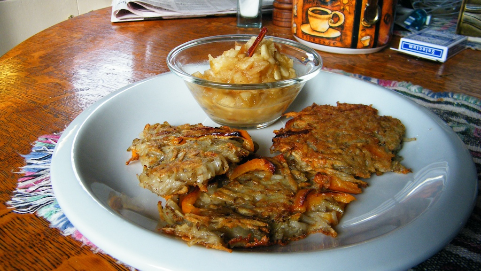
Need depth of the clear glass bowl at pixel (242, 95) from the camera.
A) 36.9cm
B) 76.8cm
A
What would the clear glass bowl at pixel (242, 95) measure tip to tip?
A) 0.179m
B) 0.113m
B
